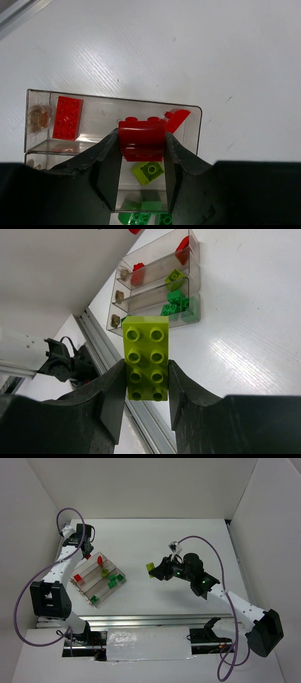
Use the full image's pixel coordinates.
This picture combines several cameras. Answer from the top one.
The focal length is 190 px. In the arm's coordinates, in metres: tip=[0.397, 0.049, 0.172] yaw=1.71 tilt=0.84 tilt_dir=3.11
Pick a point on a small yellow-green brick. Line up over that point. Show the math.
Small yellow-green brick: pixel (148, 171)
Going straight down, the gripper lands at: (142, 134)
Error right in the image ≈ 0.029 m
Error up in the image ≈ -0.085 m
Image right, in the arm's axes = (cos(yaw), sin(yaw)) = (cos(1.71), sin(1.71)) = (-0.139, 0.990)
Image up, in the arm's axes = (-sin(yaw), cos(yaw)) = (-0.990, -0.139)
Move = error right × image right + error up × image up = 0.029 × (-0.139, 0.990) + (-0.085) × (-0.990, -0.139) = (0.080, 0.041) m
New position = tip + move = (0.397, 0.049) + (0.080, 0.041) = (0.477, 0.090) m
Length of the move = √(0.080² + 0.041²) = 0.090 m
Lined up before moving (within 0.02 m)? 0.090 ≥ 0.02, so no
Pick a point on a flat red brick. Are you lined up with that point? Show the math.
Flat red brick: pixel (68, 118)
Going straight down, the gripper lands at: (142, 134)
Error right in the image ≈ -0.092 m
Error up in the image ≈ 0.002 m
Image right, in the arm's axes = (cos(yaw), sin(yaw)) = (cos(1.71), sin(1.71)) = (-0.139, 0.990)
Image up, in the arm's axes = (-sin(yaw), cos(yaw)) = (-0.990, -0.139)
Move = error right × image right + error up × image up = -0.092 × (-0.139, 0.990) + 0.002 × (-0.990, -0.139) = (0.011, -0.091) m
New position = tip + move = (0.397, 0.049) + (0.011, -0.091) = (0.408, -0.042) m
Length of the move = √(0.011² + (-0.091)²) = 0.092 m
Lined up (within 0.02 m)? 0.092 ≥ 0.02, so no
